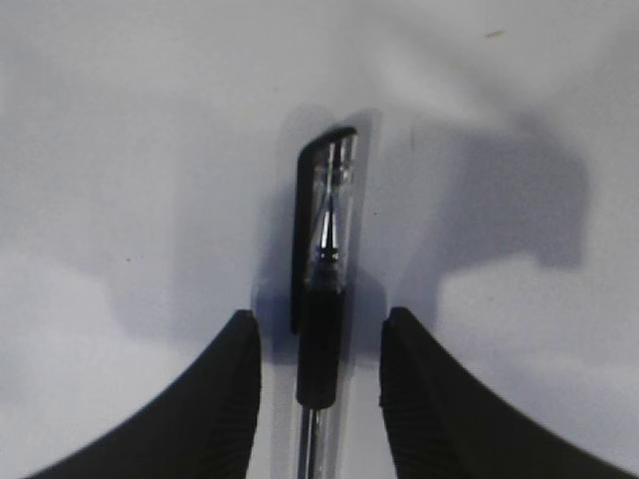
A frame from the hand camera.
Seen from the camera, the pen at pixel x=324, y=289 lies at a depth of 116 mm.
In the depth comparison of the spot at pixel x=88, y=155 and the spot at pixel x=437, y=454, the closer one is the spot at pixel x=437, y=454.
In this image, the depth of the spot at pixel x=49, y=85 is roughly 112 mm.
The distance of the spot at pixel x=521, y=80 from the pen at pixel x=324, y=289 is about 64 mm.
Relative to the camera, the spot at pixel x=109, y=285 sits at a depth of 125 mm.
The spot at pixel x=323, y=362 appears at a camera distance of 122 mm.
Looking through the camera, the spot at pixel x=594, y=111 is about 108 mm away.
